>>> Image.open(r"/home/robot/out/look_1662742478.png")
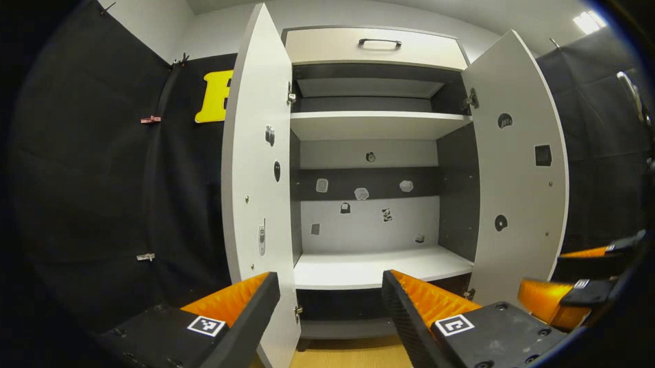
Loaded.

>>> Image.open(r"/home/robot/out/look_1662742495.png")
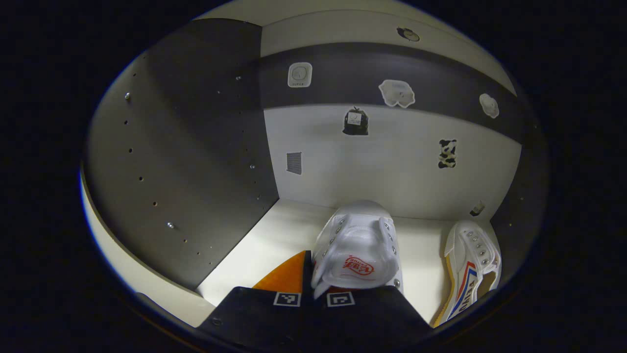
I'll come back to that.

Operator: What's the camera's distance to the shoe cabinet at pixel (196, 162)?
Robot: 140 millimetres.
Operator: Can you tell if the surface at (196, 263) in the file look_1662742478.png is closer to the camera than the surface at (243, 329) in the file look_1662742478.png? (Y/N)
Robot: N.
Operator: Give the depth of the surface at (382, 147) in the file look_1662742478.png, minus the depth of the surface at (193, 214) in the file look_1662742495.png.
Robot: 602 millimetres.
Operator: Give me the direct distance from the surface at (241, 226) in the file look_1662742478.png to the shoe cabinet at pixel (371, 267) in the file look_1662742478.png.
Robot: 456 millimetres.
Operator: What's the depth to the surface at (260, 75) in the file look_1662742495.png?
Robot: 194 millimetres.
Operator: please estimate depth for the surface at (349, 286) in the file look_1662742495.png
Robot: 76 millimetres.
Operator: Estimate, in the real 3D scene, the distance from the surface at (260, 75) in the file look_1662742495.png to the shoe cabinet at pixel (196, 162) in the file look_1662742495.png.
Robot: 185 millimetres.
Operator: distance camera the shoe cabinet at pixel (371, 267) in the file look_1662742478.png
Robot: 567 millimetres.
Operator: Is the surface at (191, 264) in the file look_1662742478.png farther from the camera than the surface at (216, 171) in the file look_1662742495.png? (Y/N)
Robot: Y.
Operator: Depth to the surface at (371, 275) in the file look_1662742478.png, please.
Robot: 517 millimetres.
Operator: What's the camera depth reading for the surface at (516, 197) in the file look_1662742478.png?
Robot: 312 millimetres.
